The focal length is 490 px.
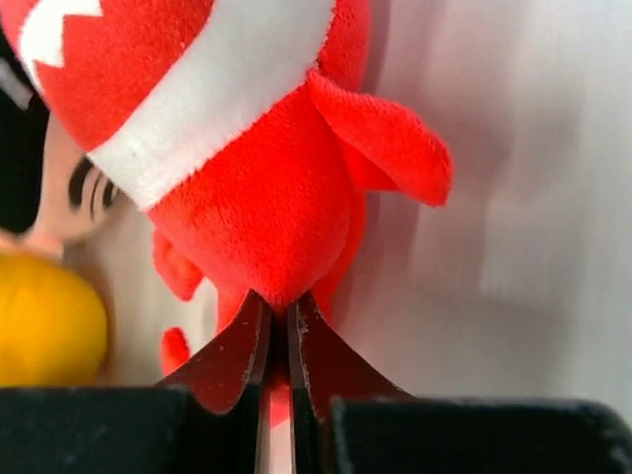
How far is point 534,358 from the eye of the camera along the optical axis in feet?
0.435

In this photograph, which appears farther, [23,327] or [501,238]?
[23,327]

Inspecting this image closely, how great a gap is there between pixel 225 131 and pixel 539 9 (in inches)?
3.74

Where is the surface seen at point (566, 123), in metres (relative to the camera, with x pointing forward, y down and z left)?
(0.132, -0.030, -0.066)

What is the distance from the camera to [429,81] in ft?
0.520

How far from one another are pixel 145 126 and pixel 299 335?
0.207 ft

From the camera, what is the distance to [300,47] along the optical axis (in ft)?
0.391

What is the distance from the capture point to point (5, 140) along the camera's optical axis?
208mm

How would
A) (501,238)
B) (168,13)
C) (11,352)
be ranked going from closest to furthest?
(168,13) < (501,238) < (11,352)

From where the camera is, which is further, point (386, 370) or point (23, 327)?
point (23, 327)

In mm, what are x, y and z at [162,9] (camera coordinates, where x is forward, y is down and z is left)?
(108, -51, 34)

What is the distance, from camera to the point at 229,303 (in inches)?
5.40

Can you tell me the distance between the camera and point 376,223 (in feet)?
0.548

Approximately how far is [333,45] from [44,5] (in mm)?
71

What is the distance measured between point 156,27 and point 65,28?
0.024m

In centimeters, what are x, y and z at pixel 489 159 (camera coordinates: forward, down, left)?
(14.4, -2.3, -5.0)

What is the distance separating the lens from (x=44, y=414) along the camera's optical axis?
0.107 feet

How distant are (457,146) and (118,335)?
8.03 inches

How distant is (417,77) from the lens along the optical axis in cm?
16.1

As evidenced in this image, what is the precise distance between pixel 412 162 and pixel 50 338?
0.211 metres

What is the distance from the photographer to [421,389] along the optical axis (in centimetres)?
15.2

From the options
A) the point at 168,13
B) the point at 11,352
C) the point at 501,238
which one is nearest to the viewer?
the point at 168,13

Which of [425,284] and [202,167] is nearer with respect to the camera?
[202,167]
